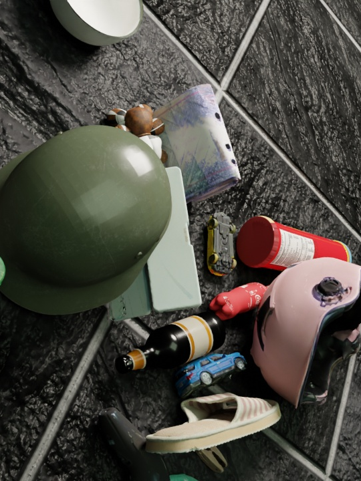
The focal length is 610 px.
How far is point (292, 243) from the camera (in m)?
1.029
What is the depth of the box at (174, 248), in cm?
83.8
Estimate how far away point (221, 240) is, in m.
0.985
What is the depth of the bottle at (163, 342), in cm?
86.0
